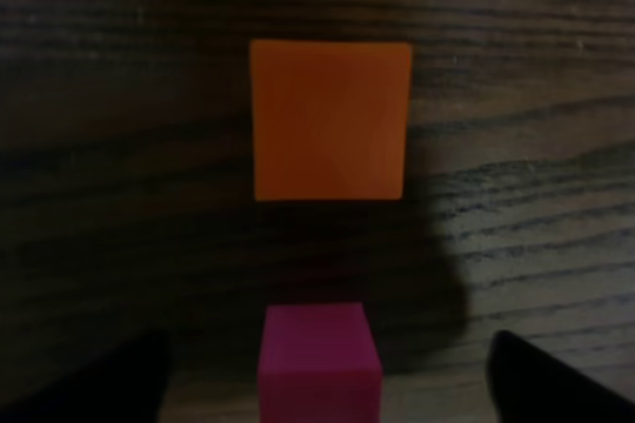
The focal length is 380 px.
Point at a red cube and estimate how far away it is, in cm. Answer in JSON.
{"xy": [320, 366], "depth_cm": 7.6}
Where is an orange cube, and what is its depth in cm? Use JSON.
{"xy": [329, 86], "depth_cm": 6.9}
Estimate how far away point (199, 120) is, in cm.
8.7
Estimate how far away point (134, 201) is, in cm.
9.1
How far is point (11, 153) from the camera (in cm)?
8.6
